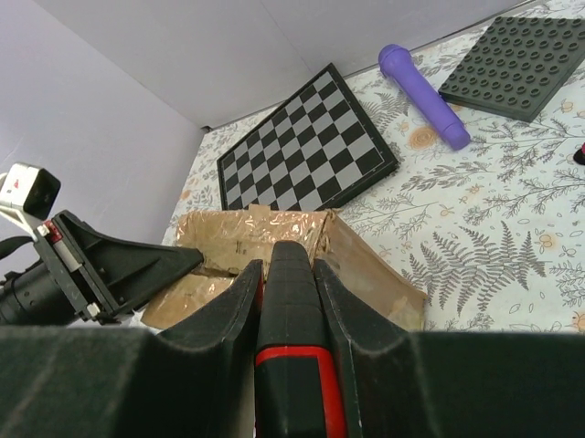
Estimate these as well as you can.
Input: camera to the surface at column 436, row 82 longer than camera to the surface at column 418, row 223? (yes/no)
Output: Yes.
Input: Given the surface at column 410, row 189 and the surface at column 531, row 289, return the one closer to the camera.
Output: The surface at column 531, row 289.
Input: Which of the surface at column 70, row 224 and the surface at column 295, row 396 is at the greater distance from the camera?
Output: The surface at column 70, row 224.
